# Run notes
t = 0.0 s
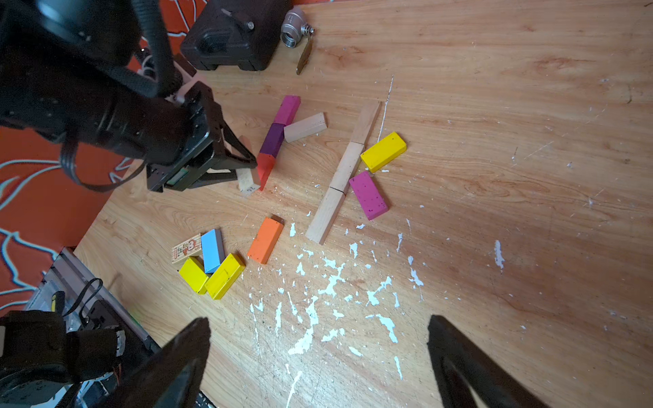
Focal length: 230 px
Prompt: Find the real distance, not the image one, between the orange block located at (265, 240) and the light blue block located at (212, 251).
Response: Measured point to point, the orange block located at (265, 240) and the light blue block located at (212, 251) are 97 millimeters apart.

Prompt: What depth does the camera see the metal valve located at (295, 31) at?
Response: In this image, the depth of the metal valve located at (295, 31) is roughly 479 millimeters.

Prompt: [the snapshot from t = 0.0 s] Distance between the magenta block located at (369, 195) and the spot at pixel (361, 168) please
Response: The estimated distance from the spot at pixel (361, 168) to the magenta block located at (369, 195) is 52 millimeters.

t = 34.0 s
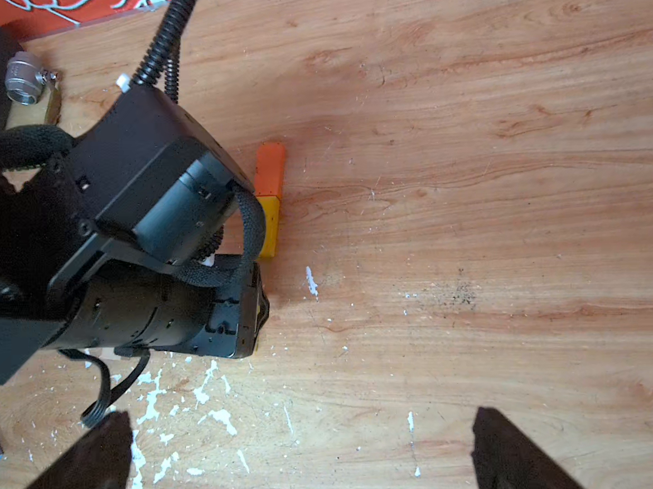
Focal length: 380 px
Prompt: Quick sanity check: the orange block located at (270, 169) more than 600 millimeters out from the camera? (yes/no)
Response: No.

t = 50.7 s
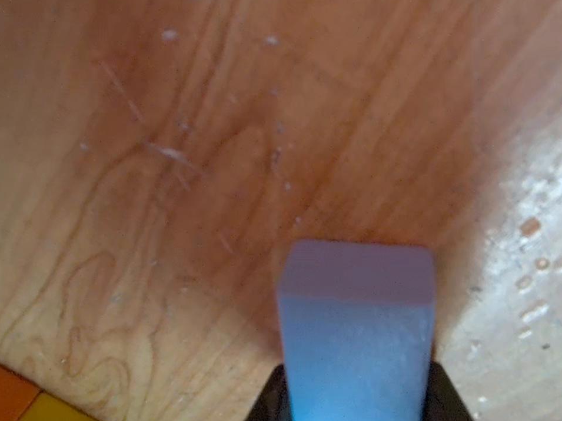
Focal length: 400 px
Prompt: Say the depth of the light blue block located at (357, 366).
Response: The camera sees the light blue block located at (357, 366) at a depth of 78 millimeters.

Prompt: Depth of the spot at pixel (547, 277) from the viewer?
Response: From the lens, the spot at pixel (547, 277) is about 75 millimeters away.

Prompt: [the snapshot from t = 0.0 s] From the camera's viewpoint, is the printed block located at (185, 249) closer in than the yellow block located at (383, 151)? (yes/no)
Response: No.

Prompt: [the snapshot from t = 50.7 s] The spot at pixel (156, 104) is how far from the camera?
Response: From the lens, the spot at pixel (156, 104) is about 80 millimeters away.

